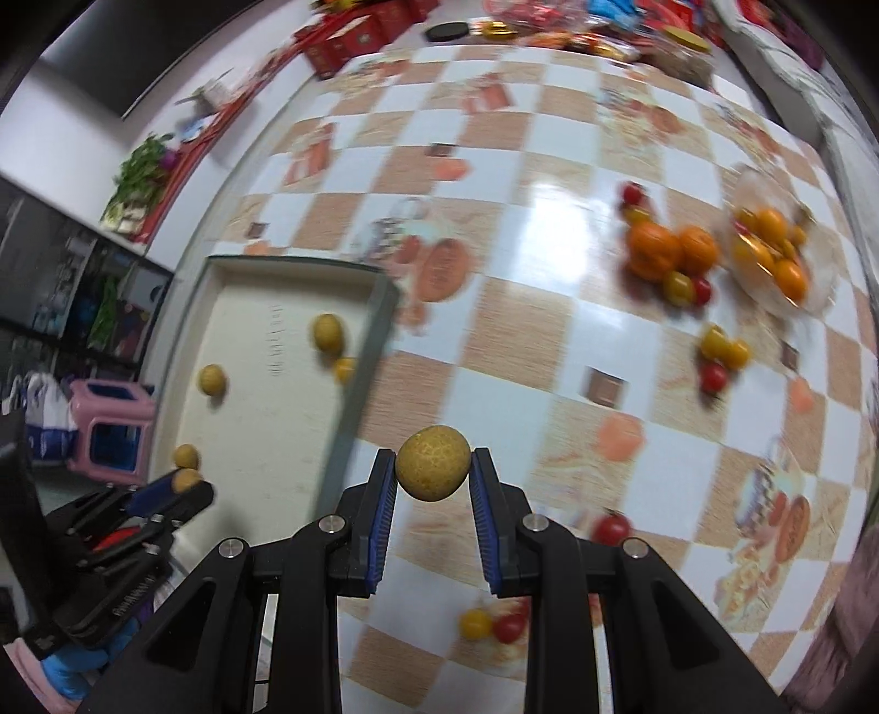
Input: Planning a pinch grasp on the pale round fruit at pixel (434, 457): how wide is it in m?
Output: 0.028
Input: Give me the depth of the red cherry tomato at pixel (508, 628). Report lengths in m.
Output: 0.157
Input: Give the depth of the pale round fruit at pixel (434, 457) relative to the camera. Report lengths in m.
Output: 0.110
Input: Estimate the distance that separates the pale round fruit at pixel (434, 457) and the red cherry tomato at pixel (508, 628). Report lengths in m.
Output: 0.140
